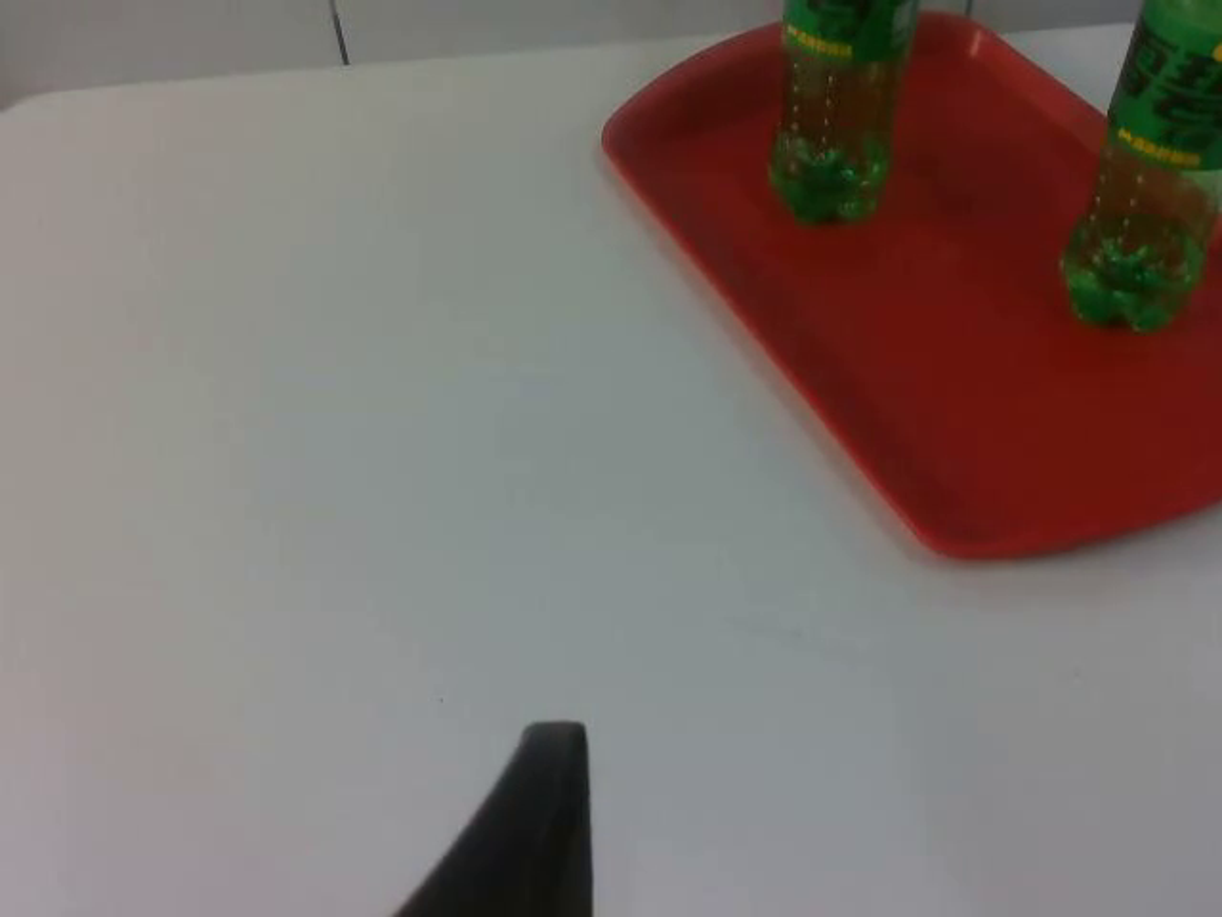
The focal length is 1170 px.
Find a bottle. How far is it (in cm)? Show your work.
Position in the image: (846, 46)
Opposite edges: (783, 103), (894, 113)
Span in pixels = √((894 − 783)² + (113 − 103)²) = 111 px
Real span ≈ 5.4 cm
Depth = focal length × real span ÷ span in pixels = 1170 × 5.4 ÷ 111 = 56.9 cm
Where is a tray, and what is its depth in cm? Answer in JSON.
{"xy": [1020, 430], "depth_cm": 51.9}
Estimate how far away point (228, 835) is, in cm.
41.0
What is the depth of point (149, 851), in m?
0.406
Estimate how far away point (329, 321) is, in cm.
57.8
